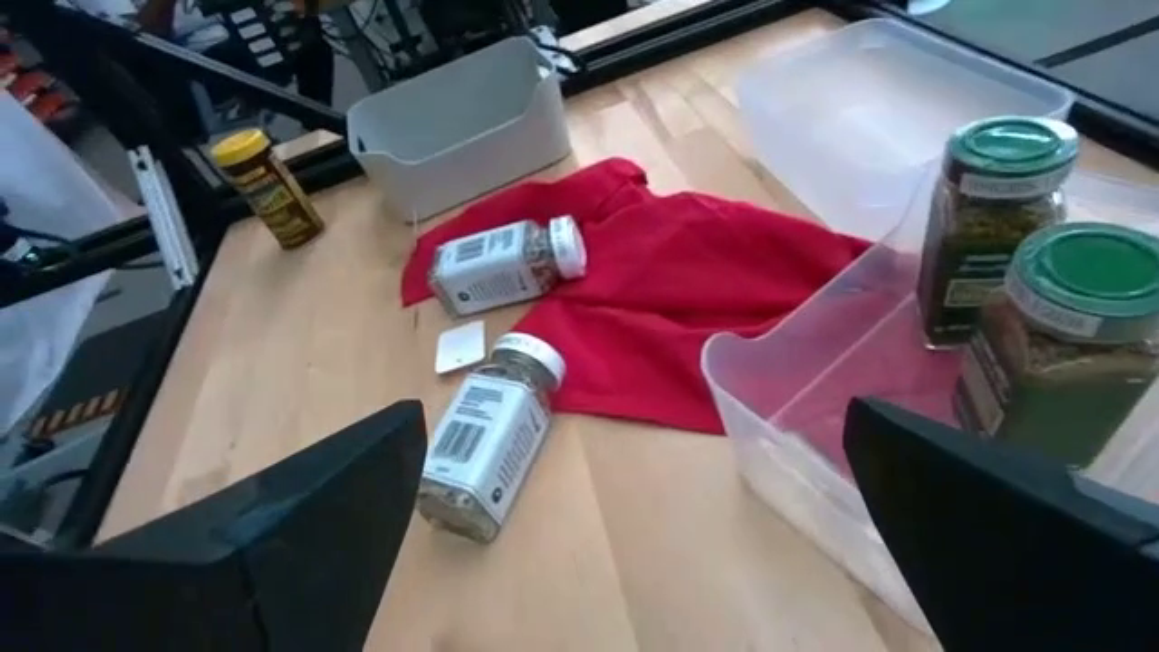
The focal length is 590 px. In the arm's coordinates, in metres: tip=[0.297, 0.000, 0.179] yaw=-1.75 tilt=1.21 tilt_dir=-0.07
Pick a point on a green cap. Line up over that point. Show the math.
Green cap: pixel (1083, 265)
Where the gripper would land: below the image
Gap right in the image ≈ 0.138 m
Gap up in the image ≈ 0.085 m
Image right, in the arm's axes = (cos(yaw), sin(yaw)) = (cos(-1.75), sin(-1.75)) = (-0.178, -0.984)
Image up, in the arm's axes = (-sin(yaw), cos(yaw)) = (0.984, -0.178)
Move = gap right × image right + gap up × image up = 0.138 × (-0.178, -0.984) + 0.085 × (0.984, -0.178) = (0.059, -0.151) m
Goal = tip + move = (0.297, 0.000) + (0.059, -0.151) = (0.356, -0.151) m
Distance to move = √(0.059² + (-0.151)²) = 0.162 m
Already lined up (within 0.02 m)? 0.162 ≥ 0.02, so no
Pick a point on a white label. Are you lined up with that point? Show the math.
White label: pixel (493, 426)
Where the gripper would land: below the image
Gap right in the image ≈ -0.095 m
Gap up in the image ≈ 0.120 m
Image right, in the arm's axes = (cos(yaw), sin(yaw)) = (cos(-1.75), sin(-1.75)) = (-0.178, -0.984)
Image up, in the arm's axes = (-sin(yaw), cos(yaw)) = (0.984, -0.178)
Move = gap right × image right + gap up × image up = -0.095 × (-0.178, -0.984) + 0.120 × (0.984, -0.178) = (0.135, 0.072) m
Goal = tip + move = (0.297, 0.000) + (0.135, 0.072) = (0.432, 0.072) m
Distance to move = √(0.135² + 0.072²) = 0.153 m
Lined up (within 0.02 m)? 0.153 ≥ 0.02, so no
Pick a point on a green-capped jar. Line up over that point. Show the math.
Green-capped jar: pixel (1060, 363)
Where the gripper would land: below the image
Gap right in the image ≈ 0.128 m
Gap up in the image ≈ 0.068 m
Image right, in the arm's axes = (cos(yaw), sin(yaw)) = (cos(-1.75), sin(-1.75)) = (-0.178, -0.984)
Image up, in the arm's axes = (-sin(yaw), cos(yaw)) = (0.984, -0.178)
Move = gap right × image right + gap up × image up = 0.128 × (-0.178, -0.984) + 0.068 × (0.984, -0.178) = (0.044, -0.138) m
Goal = tip + move = (0.297, 0.000) + (0.044, -0.138) = (0.341, -0.138) m
Distance to move = √(0.044² + (-0.138)²) = 0.145 m
Already lined up (within 0.02 m)? 0.145 ≥ 0.02, so no
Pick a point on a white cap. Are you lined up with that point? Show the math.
White cap: pixel (565, 236)
Where the gripper would land: below the image
Gap right in the image ≈ -0.059 m
Gap up in the image ≈ 0.268 m
Image right, in the arm's axes = (cos(yaw), sin(yaw)) = (cos(-1.75), sin(-1.75)) = (-0.178, -0.984)
Image up, in the arm's axes = (-sin(yaw), cos(yaw)) = (0.984, -0.178)
Move = gap right × image right + gap up × image up = -0.059 × (-0.178, -0.984) + 0.268 × (0.984, -0.178) = (0.274, 0.010) m
Goal = tip + move = (0.297, 0.000) + (0.274, 0.010) = (0.571, 0.010) m
Distance to move = √(0.274² + 0.010²) = 0.274 m
Lined up (within 0.02 m)? 0.274 ≥ 0.02, so no
